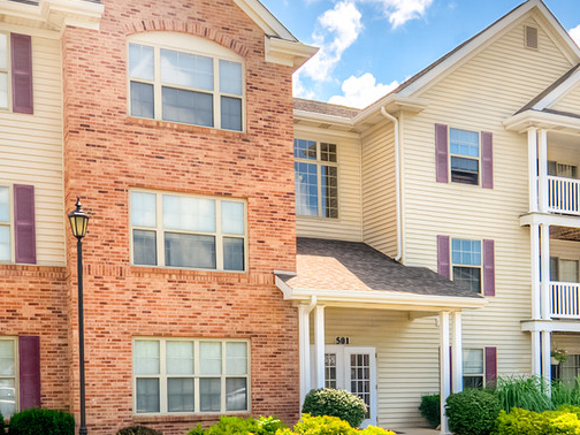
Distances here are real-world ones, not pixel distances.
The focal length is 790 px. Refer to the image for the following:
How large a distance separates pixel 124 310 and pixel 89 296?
2.47 feet

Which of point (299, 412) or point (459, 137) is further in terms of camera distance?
point (459, 137)

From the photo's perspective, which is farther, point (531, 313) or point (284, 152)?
point (531, 313)

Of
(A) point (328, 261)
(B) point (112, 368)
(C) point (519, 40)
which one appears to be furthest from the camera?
(C) point (519, 40)

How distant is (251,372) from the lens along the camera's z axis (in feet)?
57.6

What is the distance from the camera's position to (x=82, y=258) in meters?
16.1

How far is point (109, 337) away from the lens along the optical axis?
16.6 meters

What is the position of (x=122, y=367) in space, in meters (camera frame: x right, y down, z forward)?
(-3.42, 3.14, 16.59)

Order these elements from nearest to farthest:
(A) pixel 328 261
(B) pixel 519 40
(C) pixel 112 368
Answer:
(C) pixel 112 368 → (A) pixel 328 261 → (B) pixel 519 40

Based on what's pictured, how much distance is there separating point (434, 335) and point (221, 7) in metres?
9.96

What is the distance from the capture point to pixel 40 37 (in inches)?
719

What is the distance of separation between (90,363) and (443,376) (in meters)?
8.19

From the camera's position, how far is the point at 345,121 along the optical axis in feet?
73.4

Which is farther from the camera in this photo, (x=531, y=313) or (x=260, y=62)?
(x=531, y=313)

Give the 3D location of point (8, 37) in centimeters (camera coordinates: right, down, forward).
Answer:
(-588, -375, 1804)

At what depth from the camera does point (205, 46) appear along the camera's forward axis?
1838cm

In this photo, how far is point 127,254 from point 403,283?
6.52 m

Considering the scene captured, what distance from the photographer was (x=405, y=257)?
21.0 meters

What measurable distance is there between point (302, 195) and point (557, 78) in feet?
29.0

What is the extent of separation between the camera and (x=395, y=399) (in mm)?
20630

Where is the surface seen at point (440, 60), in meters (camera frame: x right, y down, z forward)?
(4.26, -4.38, 22.21)

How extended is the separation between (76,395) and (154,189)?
15.1 ft

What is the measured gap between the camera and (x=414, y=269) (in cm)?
2061
